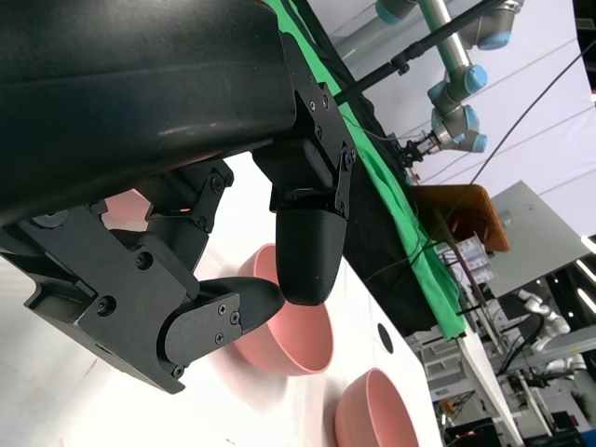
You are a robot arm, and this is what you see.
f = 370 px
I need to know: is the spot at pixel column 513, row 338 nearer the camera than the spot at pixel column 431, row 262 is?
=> No.
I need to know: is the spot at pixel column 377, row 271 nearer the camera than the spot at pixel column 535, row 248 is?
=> Yes.
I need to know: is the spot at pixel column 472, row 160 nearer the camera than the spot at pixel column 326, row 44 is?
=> No.
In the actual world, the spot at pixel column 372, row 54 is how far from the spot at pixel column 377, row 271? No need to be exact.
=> ~8 feet.
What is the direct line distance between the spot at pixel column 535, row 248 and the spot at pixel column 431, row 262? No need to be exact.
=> ~2 feet.
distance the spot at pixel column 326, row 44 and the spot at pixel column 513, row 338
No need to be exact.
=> ~9 feet.
